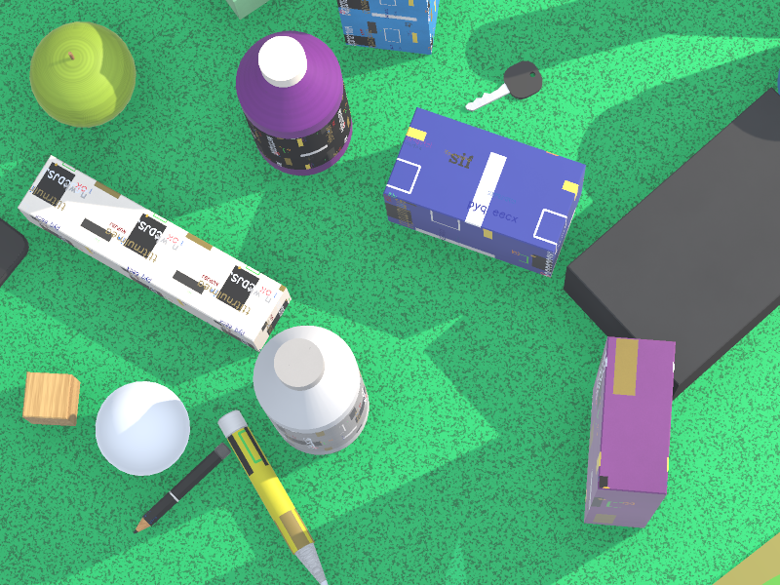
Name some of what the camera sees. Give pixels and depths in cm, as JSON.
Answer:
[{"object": "box", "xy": [694, 250], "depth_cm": 129.8}]

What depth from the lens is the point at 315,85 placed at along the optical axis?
1284 millimetres

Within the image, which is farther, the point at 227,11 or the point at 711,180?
the point at 227,11

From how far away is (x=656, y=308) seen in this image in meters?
1.290

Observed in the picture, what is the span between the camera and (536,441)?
4.410 ft

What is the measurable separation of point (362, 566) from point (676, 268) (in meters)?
0.288

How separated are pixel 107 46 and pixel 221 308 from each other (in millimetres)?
197

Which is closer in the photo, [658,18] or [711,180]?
[711,180]

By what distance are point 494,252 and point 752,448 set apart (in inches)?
8.57

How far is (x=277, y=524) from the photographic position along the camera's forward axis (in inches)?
52.26

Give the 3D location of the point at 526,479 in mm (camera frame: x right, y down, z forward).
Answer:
(92, 125, 1339)

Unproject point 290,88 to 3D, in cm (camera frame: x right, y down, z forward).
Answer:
(-6.4, -13.1, 127.5)

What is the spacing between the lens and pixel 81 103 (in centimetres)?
135.6

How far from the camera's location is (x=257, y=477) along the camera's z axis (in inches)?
52.43

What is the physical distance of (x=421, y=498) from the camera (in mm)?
1339

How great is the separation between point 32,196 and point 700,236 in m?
0.452

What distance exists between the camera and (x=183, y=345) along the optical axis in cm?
137.1
